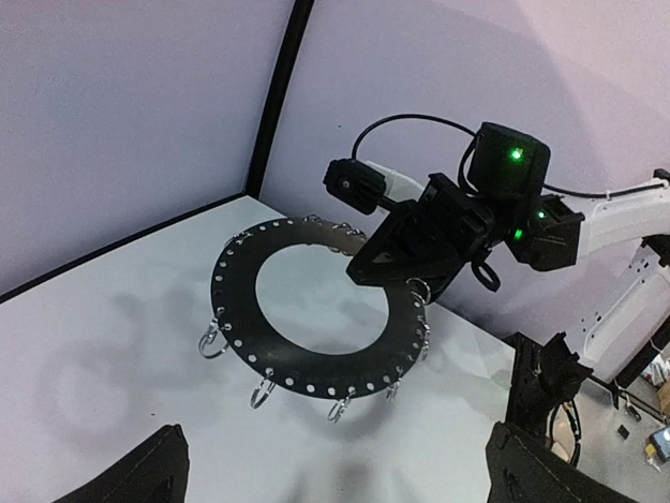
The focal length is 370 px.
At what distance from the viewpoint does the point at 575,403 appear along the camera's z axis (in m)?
0.581

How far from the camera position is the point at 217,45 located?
56.7 centimetres

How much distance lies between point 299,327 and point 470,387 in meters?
0.462

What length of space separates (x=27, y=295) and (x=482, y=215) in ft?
1.958

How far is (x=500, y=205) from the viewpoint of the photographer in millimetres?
329

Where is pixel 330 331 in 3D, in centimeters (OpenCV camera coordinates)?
(-0.2, 4.7, 21.3)

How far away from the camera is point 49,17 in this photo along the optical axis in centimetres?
29.2

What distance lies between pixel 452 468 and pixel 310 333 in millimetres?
363

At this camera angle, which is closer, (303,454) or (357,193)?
(357,193)

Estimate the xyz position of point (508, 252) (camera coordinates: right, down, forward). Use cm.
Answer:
(35.0, 0.2, 68.9)

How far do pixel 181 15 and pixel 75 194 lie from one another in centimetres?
32.8

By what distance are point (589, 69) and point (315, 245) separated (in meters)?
0.609

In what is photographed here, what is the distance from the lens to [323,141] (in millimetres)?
785

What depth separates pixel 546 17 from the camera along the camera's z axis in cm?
49.1

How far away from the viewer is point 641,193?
0.325 meters

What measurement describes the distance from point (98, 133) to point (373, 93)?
0.515 metres

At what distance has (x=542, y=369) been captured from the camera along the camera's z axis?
497 mm

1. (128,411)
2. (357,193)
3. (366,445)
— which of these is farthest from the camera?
(366,445)

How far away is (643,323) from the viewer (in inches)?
22.98

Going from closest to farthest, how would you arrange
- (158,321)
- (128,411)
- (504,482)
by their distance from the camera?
(504,482), (128,411), (158,321)

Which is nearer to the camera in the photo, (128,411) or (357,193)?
(357,193)

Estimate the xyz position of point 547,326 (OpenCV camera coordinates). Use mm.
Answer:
(460, 161, 698)

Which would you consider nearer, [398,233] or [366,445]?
[398,233]
